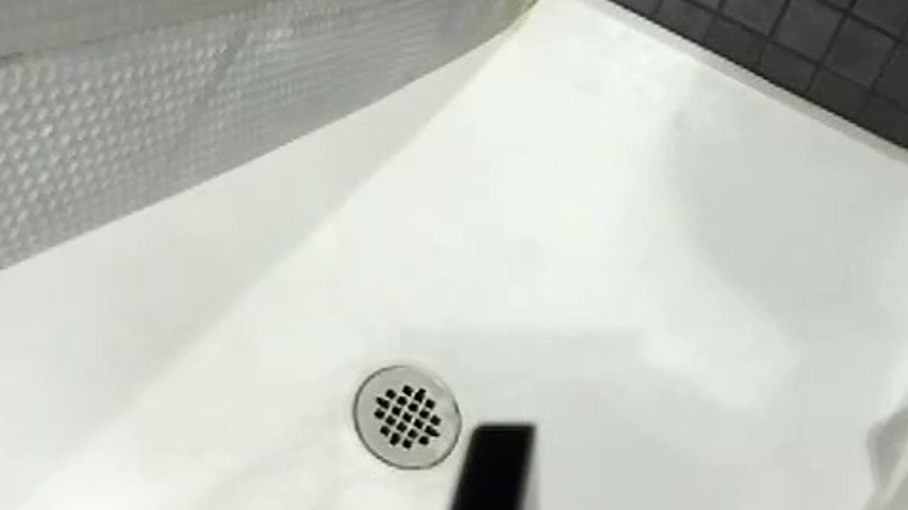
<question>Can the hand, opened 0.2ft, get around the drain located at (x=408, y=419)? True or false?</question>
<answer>false</answer>
